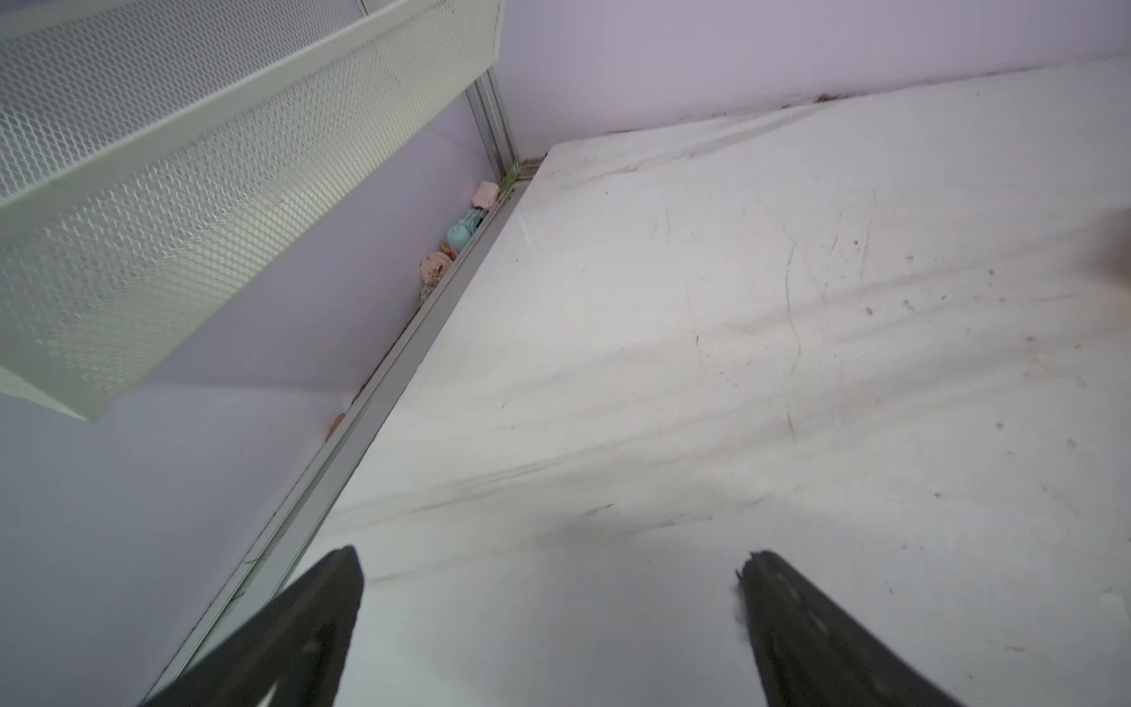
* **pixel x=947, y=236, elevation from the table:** 0 mm.
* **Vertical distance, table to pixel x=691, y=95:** 27 mm.
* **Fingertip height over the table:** 98 mm.
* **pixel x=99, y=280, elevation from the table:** 162 mm.
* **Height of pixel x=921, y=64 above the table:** 18 mm.
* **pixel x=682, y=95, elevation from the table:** 28 mm.
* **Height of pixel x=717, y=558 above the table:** 0 mm.
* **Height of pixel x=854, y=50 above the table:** 38 mm.
